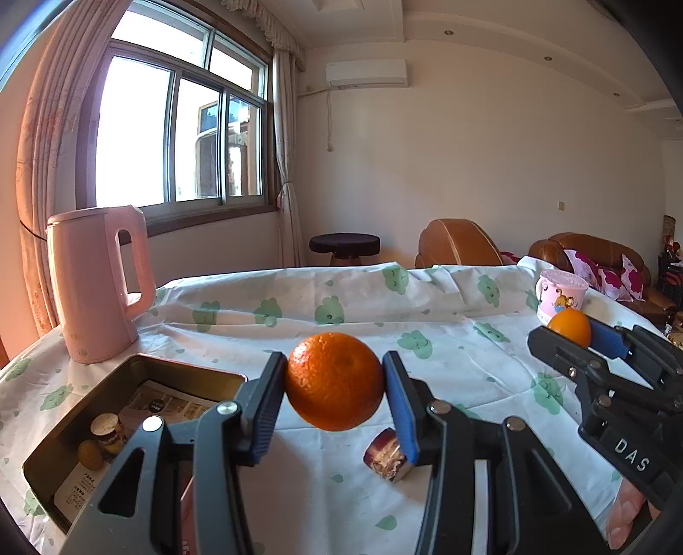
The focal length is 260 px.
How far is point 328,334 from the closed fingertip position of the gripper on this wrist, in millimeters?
21

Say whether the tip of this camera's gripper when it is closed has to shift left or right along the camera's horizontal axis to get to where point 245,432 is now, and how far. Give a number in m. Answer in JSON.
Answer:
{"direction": "left", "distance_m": 0.027}

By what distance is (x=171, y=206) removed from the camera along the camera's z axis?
47.14 inches

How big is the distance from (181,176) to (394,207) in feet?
6.09

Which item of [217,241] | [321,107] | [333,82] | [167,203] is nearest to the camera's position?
[167,203]

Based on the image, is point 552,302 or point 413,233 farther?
point 413,233

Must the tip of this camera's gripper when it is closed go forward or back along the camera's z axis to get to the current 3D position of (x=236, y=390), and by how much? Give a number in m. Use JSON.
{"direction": "forward", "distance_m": 0.078}

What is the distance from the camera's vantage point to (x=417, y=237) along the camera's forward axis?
2.39 meters

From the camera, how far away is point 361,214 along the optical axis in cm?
245.2

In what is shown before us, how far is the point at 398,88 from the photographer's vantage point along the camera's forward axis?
6.313 ft

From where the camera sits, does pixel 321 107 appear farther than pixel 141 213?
Yes

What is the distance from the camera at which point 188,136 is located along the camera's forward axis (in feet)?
4.09

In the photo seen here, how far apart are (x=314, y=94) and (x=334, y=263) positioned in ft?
5.91

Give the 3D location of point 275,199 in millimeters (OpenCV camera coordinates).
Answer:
(-539, -848, 2245)

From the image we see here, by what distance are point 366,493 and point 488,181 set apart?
2675 mm

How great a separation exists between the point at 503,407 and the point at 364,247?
192.0 cm

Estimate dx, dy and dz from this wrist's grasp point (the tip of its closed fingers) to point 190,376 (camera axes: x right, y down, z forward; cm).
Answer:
(-13.6, 4.5, 8.1)

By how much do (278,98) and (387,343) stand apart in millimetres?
2383

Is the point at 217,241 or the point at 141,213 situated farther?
the point at 217,241

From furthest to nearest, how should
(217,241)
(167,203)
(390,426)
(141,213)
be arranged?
(217,241) > (167,203) > (141,213) > (390,426)

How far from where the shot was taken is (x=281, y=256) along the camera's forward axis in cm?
243.1

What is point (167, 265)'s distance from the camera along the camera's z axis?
1.18m

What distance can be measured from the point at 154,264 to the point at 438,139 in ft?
8.15

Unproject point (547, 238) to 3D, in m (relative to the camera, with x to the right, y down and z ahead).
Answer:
(2.241, -0.559, 2.010)

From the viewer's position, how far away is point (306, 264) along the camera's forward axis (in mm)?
2549

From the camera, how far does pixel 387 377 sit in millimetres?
105

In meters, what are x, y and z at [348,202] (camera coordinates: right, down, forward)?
(0.146, -0.872, 2.436)
